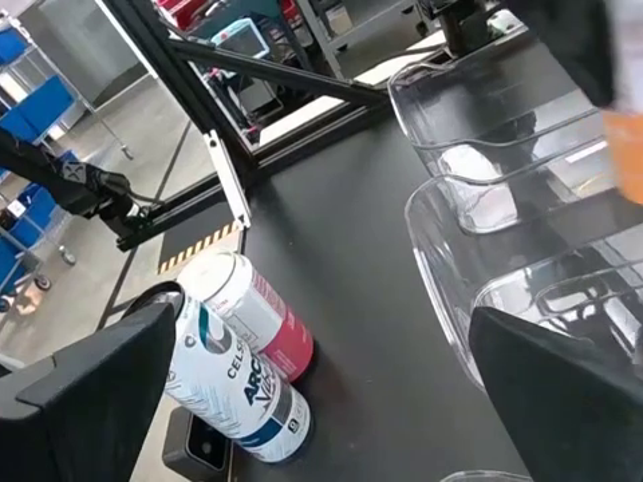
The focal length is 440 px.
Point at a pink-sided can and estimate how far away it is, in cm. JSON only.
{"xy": [220, 279], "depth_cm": 31.0}
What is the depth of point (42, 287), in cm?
343.9
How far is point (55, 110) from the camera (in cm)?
383.5
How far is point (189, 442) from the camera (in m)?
0.324
